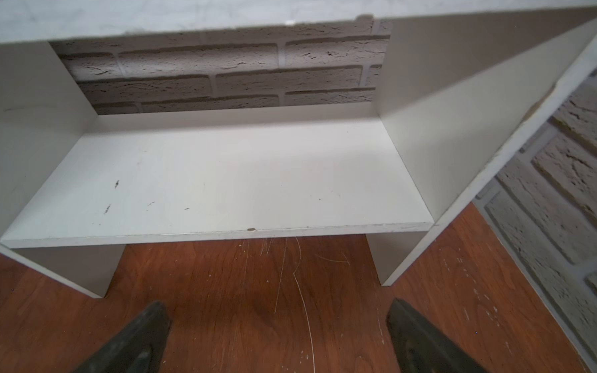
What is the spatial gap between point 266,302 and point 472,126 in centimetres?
22.4

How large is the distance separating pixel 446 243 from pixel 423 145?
176mm

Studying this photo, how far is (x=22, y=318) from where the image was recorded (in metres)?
0.21

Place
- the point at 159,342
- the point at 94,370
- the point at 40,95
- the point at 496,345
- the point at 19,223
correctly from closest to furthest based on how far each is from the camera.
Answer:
the point at 94,370
the point at 159,342
the point at 19,223
the point at 40,95
the point at 496,345

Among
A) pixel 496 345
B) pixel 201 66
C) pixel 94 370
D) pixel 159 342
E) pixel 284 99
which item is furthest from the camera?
pixel 284 99

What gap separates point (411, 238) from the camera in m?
0.20

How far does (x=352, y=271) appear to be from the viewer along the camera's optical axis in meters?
0.27

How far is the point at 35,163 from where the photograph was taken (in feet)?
0.55

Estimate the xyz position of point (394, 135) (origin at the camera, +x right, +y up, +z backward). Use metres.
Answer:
(0.089, 0.044, -0.219)

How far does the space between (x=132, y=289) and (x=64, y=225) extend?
0.391ft

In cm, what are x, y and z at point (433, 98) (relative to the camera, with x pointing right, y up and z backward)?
(9.4, 5.7, -16.5)

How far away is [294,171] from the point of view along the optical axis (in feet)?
0.64

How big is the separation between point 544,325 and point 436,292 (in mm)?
98

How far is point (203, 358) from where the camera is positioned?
20.4cm

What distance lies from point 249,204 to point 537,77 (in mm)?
163

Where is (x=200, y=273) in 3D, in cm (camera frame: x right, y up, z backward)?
(-11.6, -9.5, -25.3)

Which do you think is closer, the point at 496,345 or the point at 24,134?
the point at 24,134

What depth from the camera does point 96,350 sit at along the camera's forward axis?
0.20 m

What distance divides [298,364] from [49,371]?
9.11 inches

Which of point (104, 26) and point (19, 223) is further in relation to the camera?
point (19, 223)

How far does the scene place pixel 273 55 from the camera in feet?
1.37

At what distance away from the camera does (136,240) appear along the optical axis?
0.15m

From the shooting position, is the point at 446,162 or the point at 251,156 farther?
the point at 251,156
